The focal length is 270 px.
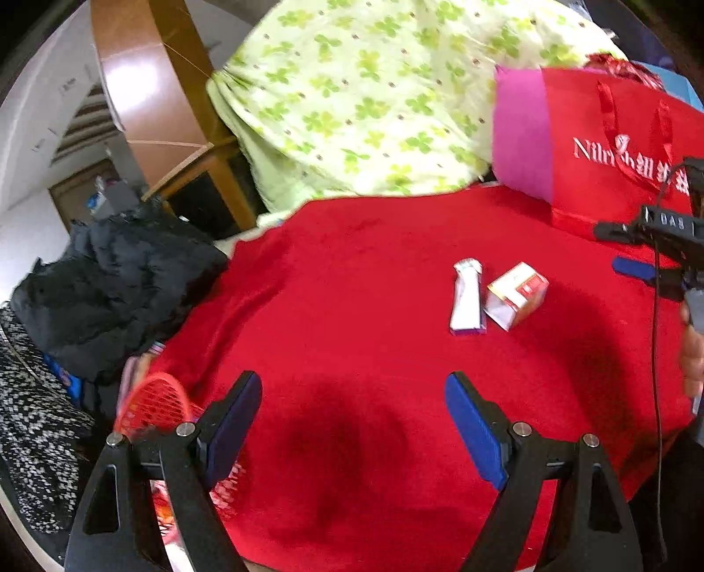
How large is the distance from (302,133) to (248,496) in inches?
42.58

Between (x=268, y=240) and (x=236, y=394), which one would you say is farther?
(x=268, y=240)

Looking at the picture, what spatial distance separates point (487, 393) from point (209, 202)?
3.634 ft

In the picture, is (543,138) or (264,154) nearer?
(543,138)

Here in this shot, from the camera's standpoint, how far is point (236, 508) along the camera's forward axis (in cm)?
25.8

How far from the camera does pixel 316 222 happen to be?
0.712 metres

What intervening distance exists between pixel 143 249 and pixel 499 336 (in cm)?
72.1

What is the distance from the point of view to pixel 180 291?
542 millimetres

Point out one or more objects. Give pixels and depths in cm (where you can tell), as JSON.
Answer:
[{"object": "red gift bag", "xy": [616, 145]}, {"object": "red blanket", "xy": [374, 335], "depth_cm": 41.4}, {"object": "green clover quilt", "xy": [374, 92], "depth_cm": 79.6}, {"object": "flattened white tube", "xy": [467, 297], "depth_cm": 36.2}, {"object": "red basket", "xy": [154, 405], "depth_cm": 31.6}]

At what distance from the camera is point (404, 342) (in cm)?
38.1

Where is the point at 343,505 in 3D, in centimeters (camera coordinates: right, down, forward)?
(-0.8, 22.6, 23.9)

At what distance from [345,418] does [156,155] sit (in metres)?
1.196

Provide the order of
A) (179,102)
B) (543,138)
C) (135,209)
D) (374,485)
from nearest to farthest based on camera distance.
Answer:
1. (374,485)
2. (543,138)
3. (179,102)
4. (135,209)

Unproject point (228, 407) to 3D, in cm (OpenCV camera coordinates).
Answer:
(-4.3, 3.7, 8.3)

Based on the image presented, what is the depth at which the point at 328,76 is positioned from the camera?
76.6 centimetres

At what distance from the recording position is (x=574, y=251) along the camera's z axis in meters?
0.360

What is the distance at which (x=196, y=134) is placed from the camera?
75.3cm

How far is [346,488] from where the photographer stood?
25.4 centimetres
